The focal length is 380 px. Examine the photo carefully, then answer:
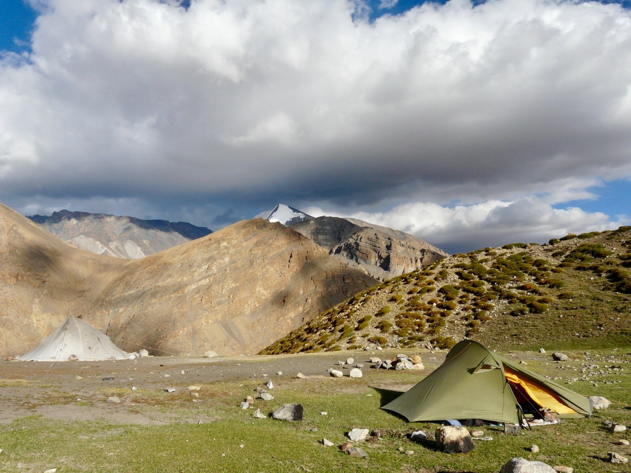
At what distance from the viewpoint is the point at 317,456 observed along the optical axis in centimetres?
1027

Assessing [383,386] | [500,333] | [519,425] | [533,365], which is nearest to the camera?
[519,425]

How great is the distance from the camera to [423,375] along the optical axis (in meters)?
24.1

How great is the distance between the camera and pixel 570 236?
6216 cm

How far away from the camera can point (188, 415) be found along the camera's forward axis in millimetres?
14672

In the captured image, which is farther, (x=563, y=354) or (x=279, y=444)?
(x=563, y=354)

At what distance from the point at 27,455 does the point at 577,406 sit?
17.1m

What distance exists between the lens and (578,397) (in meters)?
14.0

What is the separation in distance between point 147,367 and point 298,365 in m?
12.2

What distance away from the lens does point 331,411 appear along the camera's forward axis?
50.0 ft

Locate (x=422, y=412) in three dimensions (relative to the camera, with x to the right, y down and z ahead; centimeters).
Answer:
(376, 619, 1350)

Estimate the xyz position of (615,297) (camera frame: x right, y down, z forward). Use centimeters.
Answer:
(3224, 652, 4125)

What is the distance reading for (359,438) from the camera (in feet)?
38.5

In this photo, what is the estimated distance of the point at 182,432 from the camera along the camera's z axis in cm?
1227

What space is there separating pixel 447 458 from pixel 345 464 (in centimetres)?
271

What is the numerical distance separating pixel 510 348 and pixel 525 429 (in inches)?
1115

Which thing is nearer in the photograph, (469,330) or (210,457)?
(210,457)

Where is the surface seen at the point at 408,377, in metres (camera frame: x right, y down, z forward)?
(5.64, 8.53, 23.19)

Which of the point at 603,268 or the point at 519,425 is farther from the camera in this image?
the point at 603,268

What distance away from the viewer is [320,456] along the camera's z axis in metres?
10.3

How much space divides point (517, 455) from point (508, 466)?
2447 millimetres

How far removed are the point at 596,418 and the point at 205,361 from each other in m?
29.5

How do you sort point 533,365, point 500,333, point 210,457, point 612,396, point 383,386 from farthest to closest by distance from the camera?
point 500,333 → point 533,365 → point 383,386 → point 612,396 → point 210,457
